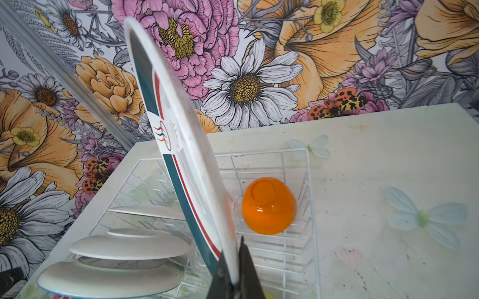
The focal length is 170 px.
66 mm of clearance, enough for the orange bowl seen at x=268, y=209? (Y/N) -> N
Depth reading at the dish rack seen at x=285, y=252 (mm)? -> 317
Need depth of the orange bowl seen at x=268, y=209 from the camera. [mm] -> 309
